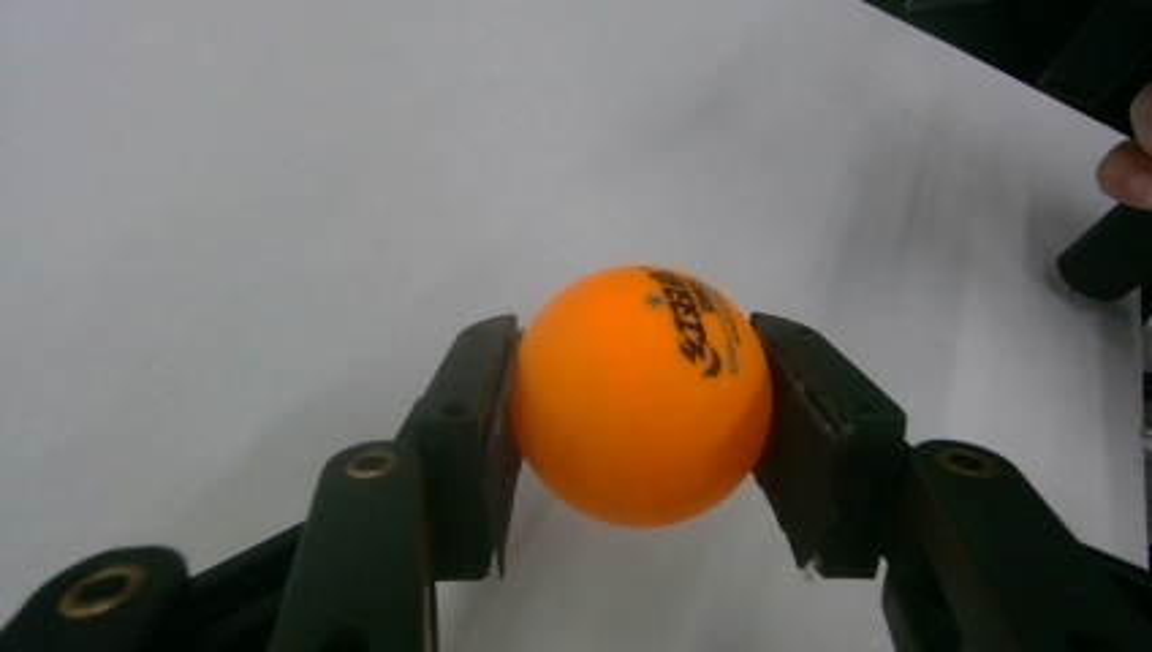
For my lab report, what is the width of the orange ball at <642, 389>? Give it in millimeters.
Around 33 mm across.

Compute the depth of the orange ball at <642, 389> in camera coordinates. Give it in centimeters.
It's about 6.5 cm away.

